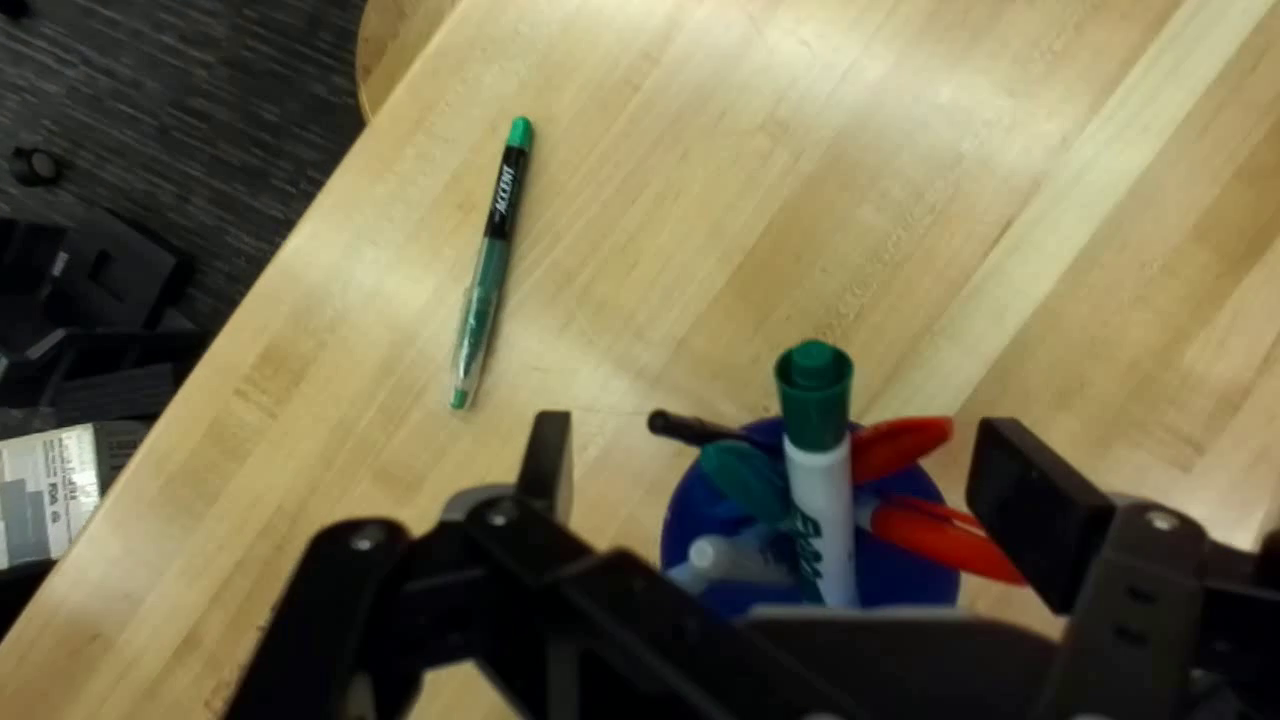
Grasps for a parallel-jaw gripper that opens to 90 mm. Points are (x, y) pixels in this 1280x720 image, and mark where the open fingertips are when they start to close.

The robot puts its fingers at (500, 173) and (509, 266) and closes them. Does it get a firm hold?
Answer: No

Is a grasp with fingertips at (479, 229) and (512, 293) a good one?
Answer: No

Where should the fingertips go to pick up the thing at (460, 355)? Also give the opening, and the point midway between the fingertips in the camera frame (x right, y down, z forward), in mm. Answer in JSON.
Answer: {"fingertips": [[461, 256], [529, 271]], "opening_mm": 34, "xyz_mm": [-67, -44, 335]}

